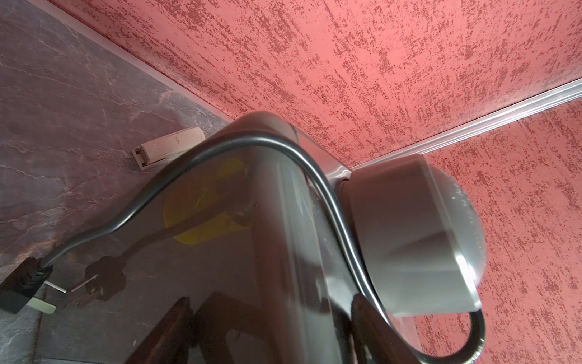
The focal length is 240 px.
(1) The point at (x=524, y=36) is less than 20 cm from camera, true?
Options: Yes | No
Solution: No
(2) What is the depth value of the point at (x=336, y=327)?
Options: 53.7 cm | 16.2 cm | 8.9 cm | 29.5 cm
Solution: 8.9 cm
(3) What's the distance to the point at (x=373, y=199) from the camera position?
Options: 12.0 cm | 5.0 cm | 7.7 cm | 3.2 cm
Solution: 12.0 cm
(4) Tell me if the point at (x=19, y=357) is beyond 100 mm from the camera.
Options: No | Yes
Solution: Yes
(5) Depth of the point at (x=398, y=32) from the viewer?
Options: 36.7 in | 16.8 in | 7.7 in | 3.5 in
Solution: 16.8 in
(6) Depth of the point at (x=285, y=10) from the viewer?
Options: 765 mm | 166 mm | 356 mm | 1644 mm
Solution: 356 mm
